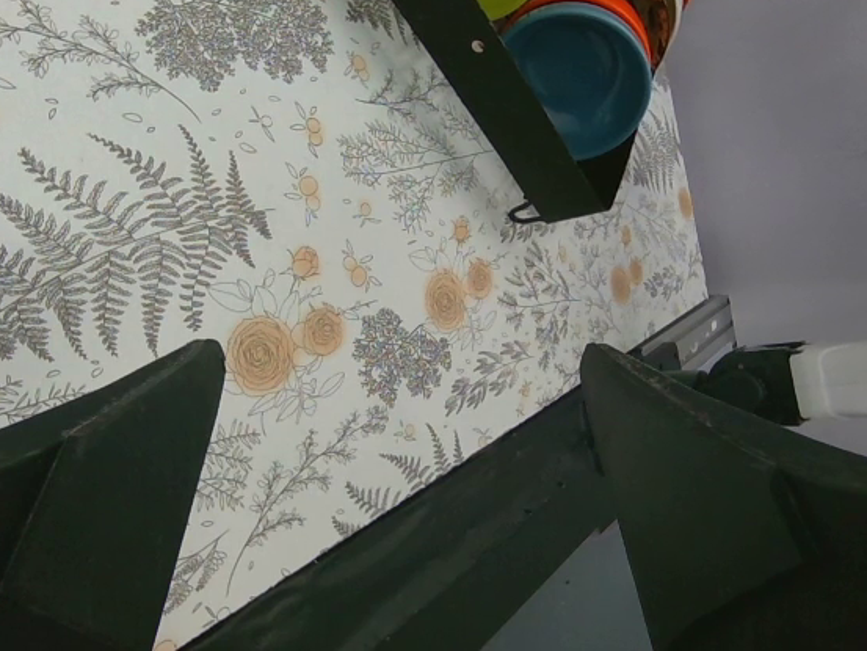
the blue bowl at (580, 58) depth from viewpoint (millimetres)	432
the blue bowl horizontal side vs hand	right
